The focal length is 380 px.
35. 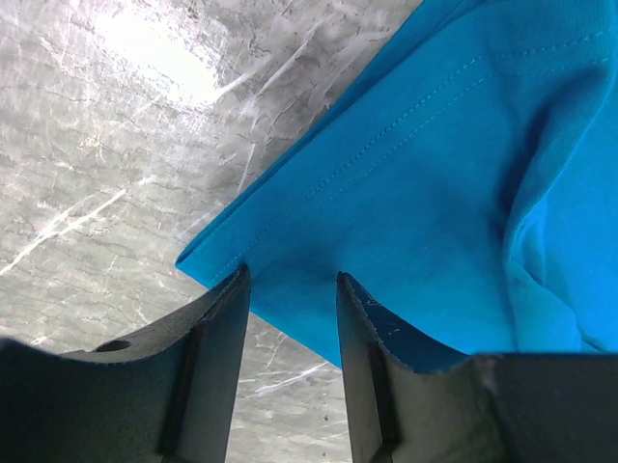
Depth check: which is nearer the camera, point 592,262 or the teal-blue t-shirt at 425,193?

The teal-blue t-shirt at 425,193.

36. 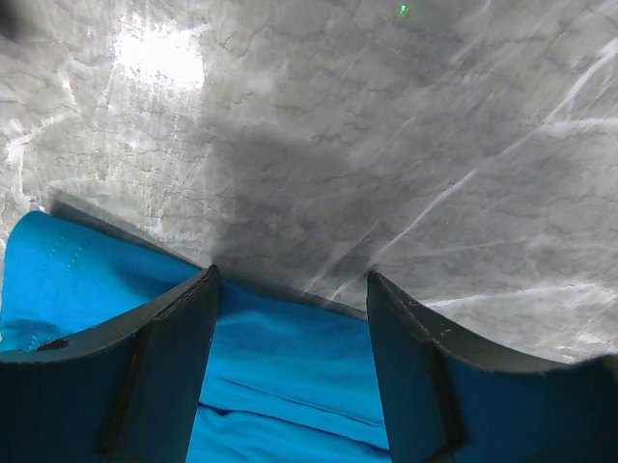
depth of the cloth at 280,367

I'd say 0.171 meters.

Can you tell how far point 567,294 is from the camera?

0.152 meters, roughly.

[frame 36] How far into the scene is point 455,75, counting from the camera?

About 0.103 meters from the camera.

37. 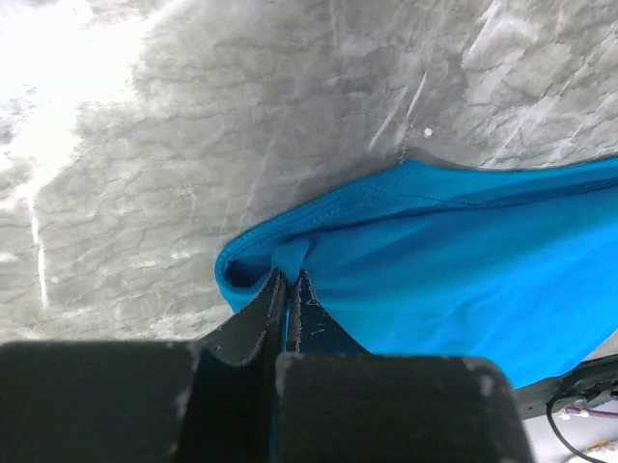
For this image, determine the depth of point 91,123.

0.107 meters, roughly.

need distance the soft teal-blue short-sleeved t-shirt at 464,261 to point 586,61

I get 0.086 meters.

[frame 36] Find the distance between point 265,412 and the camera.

It's roughly 0.196 meters from the lens.

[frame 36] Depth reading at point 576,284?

Point 576,284 sits about 0.148 meters away.

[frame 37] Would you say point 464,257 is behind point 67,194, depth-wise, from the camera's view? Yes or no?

Yes

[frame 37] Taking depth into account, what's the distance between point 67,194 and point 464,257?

I get 0.155 meters.

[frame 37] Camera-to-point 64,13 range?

Point 64,13 sits about 0.089 meters away.

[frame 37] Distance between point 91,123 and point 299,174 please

The distance is about 0.066 meters.

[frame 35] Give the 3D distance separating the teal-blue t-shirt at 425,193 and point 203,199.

The distance is about 0.082 meters.

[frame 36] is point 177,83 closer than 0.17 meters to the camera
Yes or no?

Yes

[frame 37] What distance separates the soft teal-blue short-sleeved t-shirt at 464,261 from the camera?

I'd estimate 0.167 meters.

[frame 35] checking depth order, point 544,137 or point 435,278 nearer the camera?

Point 544,137 is in front.

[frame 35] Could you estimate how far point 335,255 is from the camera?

0.156 meters.

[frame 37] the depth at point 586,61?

That's 0.130 meters.

